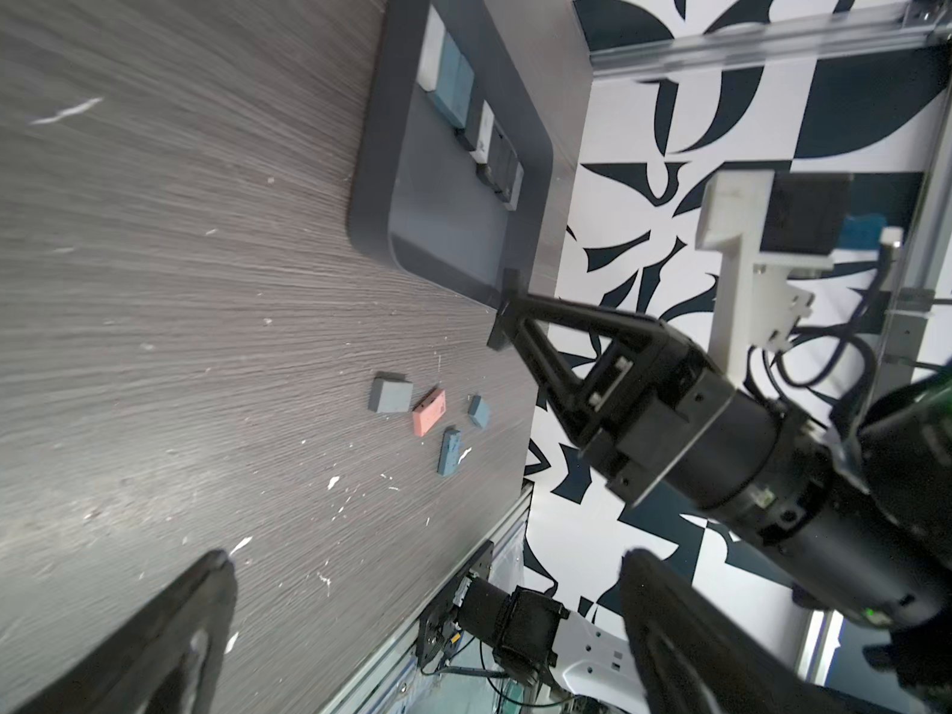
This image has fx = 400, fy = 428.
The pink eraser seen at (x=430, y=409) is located 29.6 centimeters from the end effector's fingertips.
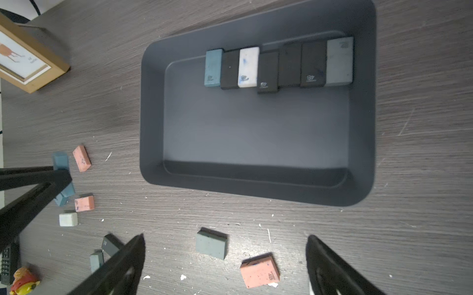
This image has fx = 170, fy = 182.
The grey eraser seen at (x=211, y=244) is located 15.7 centimeters from the end effector's fingertips.
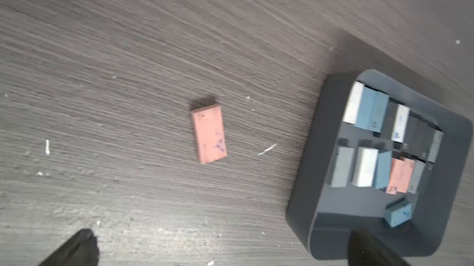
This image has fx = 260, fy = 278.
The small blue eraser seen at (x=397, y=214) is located 38.6 centimeters from the end effector's fingertips.
